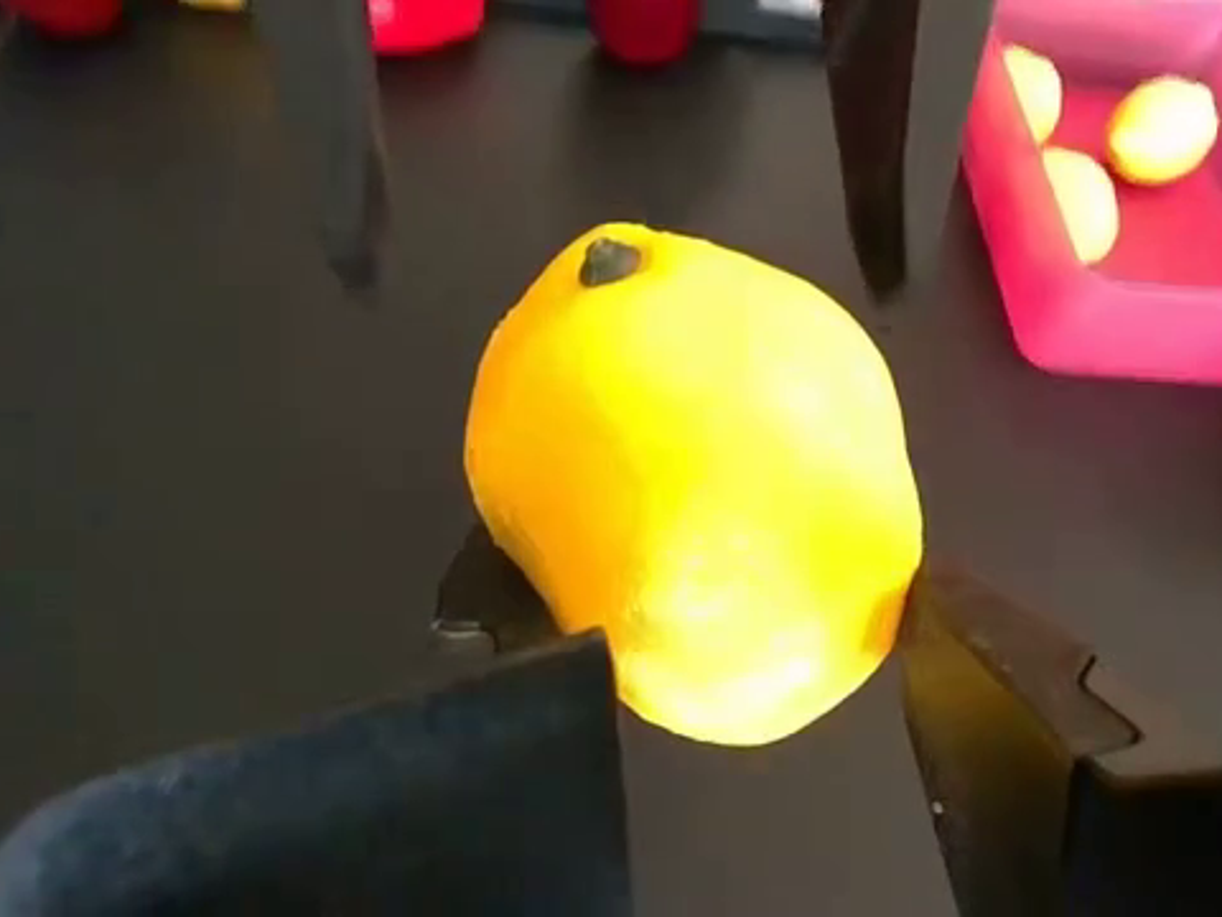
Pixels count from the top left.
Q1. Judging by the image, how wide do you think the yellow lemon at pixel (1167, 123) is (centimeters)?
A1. 6.0 centimetres

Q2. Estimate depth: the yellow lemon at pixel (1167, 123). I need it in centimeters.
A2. 47.2 centimetres

